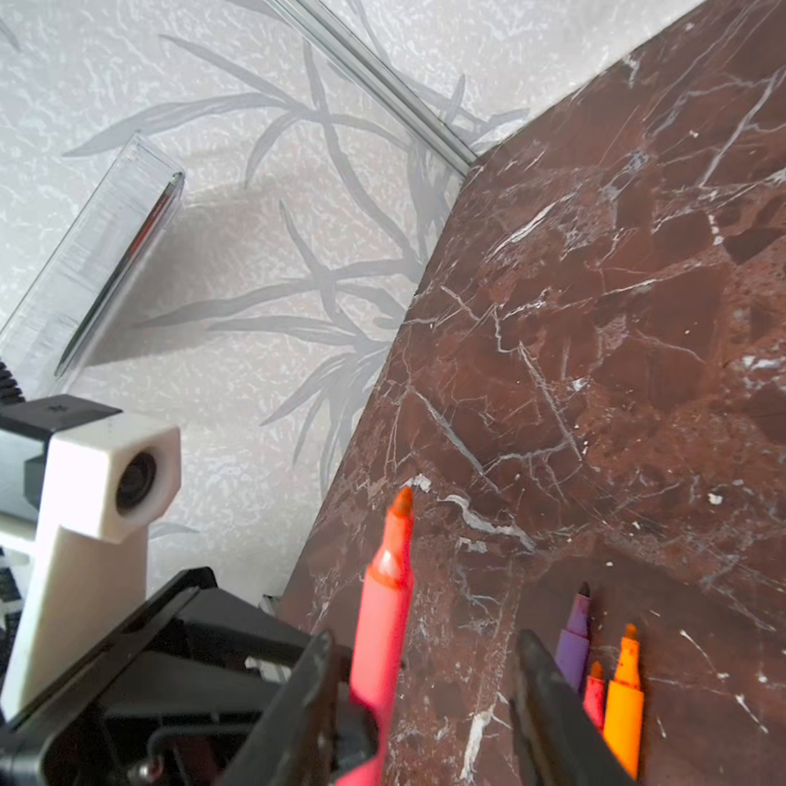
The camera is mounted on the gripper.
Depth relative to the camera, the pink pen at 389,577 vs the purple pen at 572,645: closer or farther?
Closer
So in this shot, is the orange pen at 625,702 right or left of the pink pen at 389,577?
Right
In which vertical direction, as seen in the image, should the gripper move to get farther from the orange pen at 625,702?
Up
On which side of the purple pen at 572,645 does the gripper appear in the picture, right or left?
Left
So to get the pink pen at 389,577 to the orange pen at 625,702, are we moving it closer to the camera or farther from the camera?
Farther
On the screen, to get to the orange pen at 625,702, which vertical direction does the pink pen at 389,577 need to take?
Down
